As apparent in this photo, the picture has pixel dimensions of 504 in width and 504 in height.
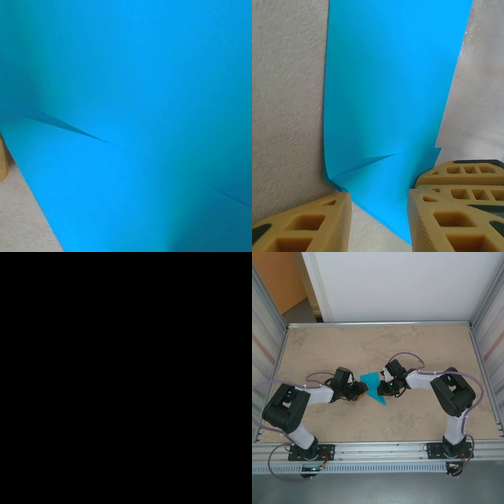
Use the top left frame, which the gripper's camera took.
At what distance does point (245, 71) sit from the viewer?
7.1cm

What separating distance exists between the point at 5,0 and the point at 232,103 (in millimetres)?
84

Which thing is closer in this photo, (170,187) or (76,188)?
(170,187)

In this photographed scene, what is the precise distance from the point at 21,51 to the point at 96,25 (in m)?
0.034

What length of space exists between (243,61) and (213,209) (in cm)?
3.3

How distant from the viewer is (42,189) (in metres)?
0.125

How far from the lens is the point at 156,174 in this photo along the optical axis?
0.296 ft

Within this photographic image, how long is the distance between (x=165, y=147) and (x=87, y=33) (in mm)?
37

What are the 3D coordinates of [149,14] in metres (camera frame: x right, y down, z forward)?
(0.006, -0.025, 0.084)

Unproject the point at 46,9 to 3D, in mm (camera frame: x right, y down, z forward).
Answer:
(-22, -33, 109)

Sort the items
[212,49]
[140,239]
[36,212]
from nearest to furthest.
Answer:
[212,49] → [140,239] → [36,212]

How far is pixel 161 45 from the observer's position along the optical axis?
83mm

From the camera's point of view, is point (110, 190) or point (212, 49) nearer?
point (212, 49)

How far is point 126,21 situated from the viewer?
0.089 m

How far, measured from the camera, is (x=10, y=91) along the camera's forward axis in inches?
5.01

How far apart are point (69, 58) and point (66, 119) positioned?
0.69 inches

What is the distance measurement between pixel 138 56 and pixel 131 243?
5.1cm

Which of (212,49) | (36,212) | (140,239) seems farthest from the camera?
(36,212)

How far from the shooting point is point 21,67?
121 mm

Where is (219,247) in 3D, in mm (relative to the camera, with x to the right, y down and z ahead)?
(21, 28, 81)

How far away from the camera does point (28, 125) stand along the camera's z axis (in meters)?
0.124

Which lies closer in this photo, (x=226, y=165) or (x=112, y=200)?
(x=226, y=165)

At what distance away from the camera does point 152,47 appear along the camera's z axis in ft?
0.280
